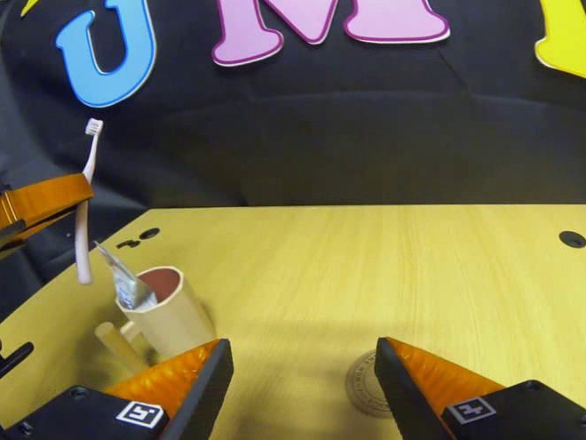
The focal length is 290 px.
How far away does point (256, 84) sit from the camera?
0.418 metres

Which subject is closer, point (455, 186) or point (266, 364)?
point (266, 364)

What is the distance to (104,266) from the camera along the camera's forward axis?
0.522m

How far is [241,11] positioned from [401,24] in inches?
9.52

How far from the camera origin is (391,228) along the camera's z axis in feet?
1.515

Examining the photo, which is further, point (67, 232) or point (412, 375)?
point (67, 232)

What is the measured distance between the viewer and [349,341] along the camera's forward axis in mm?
269

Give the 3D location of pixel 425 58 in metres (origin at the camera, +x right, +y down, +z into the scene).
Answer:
(0.192, -0.268, 0.321)

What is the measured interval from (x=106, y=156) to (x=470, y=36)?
31.64 inches

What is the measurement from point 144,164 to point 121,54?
11.93 inches

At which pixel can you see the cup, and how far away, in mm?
(165, 311), 229 mm

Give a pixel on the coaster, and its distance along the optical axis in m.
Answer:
(364, 383), 0.216 m

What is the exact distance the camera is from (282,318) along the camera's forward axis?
32.1cm

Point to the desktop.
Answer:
(440,284)

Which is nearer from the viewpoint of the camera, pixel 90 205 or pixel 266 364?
pixel 266 364

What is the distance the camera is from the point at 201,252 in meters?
0.507

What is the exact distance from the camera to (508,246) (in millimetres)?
340

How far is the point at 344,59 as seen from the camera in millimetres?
356

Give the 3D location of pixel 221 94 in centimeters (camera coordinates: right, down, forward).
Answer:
(-12.4, -24.5, 44.0)

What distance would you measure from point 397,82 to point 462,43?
13.3 centimetres
